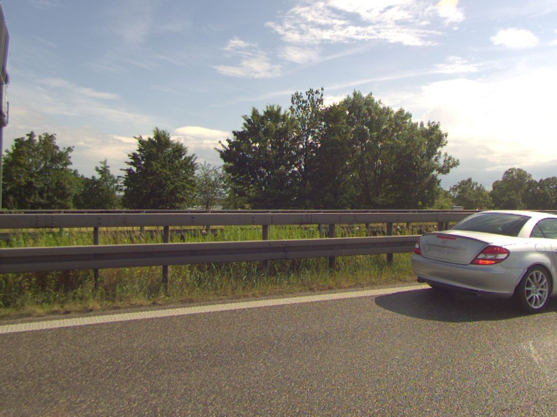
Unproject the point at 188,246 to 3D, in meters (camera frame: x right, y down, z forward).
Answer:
(-1.33, 0.54, 6.85)

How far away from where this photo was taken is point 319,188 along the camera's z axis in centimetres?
3598

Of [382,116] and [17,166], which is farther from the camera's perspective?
[17,166]

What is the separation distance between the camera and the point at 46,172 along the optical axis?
38681mm

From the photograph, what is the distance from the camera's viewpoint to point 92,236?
6.65 m

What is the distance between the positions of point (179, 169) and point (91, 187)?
138 feet

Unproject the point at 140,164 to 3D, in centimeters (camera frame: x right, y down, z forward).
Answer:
(-1195, -368, 3968)

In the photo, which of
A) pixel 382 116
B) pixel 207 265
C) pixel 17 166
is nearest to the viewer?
pixel 207 265

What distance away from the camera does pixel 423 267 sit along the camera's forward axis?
6132 millimetres

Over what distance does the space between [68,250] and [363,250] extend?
4750mm

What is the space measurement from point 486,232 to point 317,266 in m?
2.86

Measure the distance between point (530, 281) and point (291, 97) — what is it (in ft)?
114

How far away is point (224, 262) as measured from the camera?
791 centimetres

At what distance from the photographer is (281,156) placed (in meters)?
33.9

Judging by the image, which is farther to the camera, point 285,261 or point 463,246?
point 285,261

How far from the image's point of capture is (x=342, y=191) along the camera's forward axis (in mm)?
36006

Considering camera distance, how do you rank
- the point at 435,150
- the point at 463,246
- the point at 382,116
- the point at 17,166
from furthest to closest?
the point at 435,150 → the point at 17,166 → the point at 382,116 → the point at 463,246

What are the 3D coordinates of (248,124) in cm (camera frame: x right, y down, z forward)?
(-235, -630, 3566)

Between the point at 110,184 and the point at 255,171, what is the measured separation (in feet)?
156

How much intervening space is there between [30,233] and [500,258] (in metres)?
7.38

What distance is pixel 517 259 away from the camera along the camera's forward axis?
231 inches

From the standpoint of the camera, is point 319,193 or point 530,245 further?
point 319,193

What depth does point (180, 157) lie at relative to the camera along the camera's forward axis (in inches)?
1648
